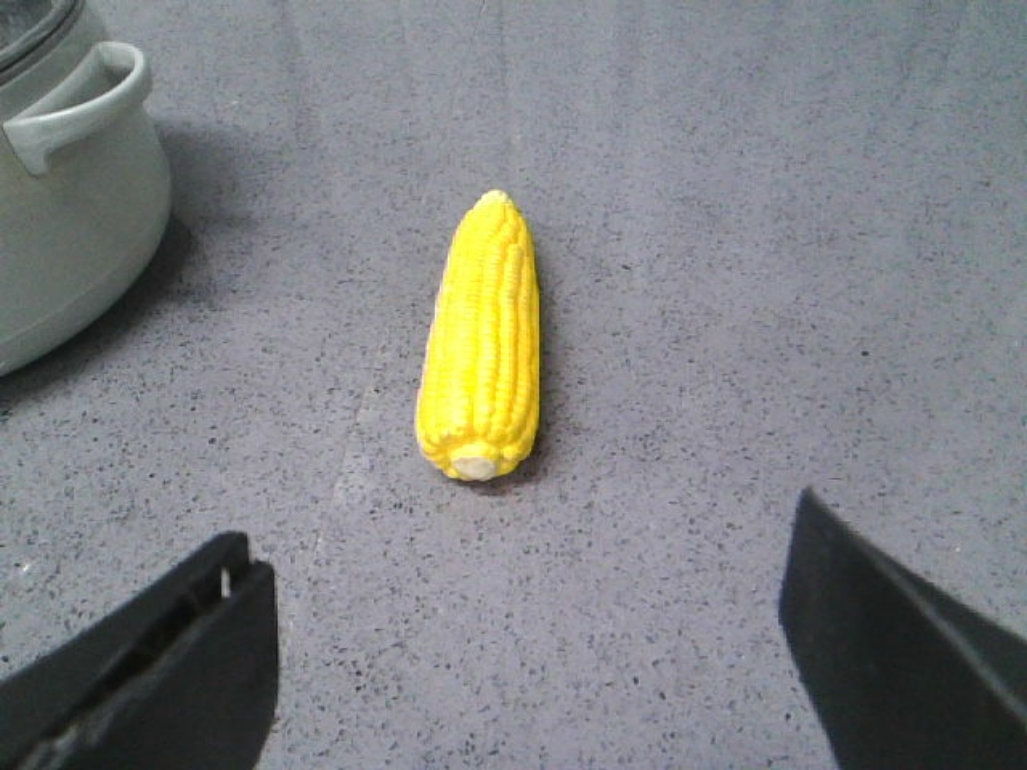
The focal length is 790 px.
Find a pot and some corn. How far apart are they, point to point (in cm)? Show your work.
Pot: pixel (84, 164), depth ≈ 35.0 cm
Corn: pixel (478, 377), depth ≈ 32.0 cm
Gap across the image ≈ 19.8 cm
Depth gap = 35.0 − 32.0 = 3.0 cm
Total distance = √(gap across the image² + depth gap²) = √(19.8² + 3.0²) = 20.0 cm
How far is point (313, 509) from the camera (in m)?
0.33
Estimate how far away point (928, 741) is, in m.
0.08
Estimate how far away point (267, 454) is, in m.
0.35
